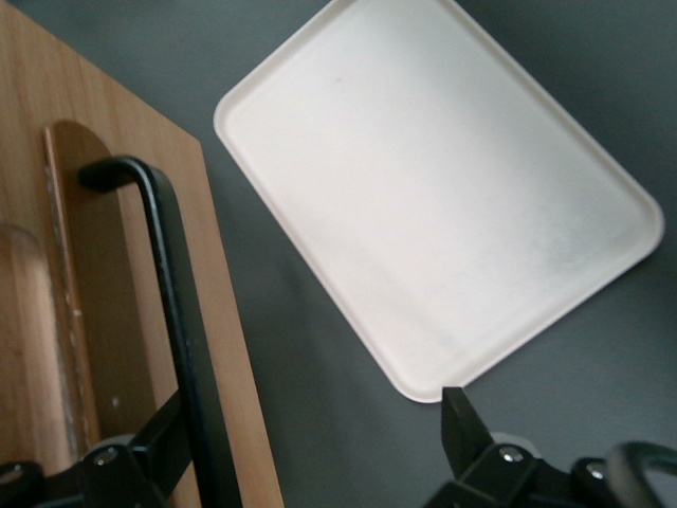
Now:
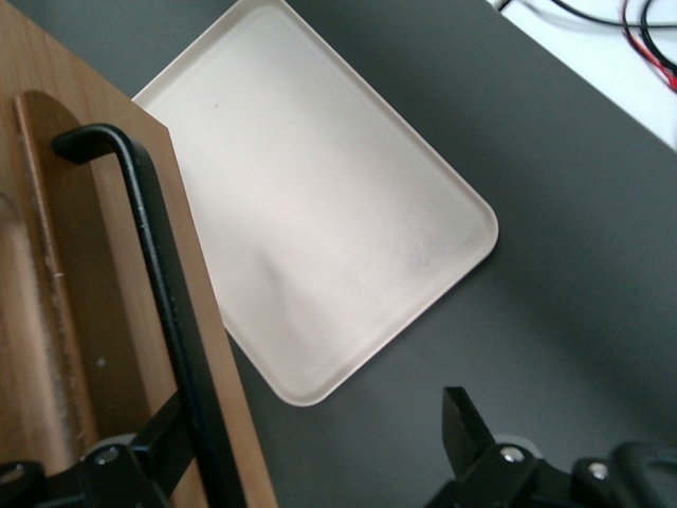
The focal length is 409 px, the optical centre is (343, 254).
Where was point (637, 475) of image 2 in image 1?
on the gripper
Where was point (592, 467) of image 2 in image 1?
on the gripper
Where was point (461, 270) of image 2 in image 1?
[612, 269]
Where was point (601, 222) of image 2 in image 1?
out of view
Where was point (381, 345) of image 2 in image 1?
[514, 345]
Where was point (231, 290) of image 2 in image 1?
[349, 275]
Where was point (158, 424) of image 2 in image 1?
on the gripper
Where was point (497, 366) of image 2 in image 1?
[651, 380]
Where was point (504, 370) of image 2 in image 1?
[659, 385]
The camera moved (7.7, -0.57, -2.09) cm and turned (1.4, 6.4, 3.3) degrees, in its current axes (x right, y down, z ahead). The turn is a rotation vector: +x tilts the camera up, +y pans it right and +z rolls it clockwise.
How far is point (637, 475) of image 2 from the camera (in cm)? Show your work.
In image 1: it moves with the camera, so can't triangulate
Depth ≈ 8.5 cm
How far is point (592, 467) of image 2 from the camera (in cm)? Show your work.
In image 1: it moves with the camera, so can't triangulate
Depth ≈ 9.1 cm
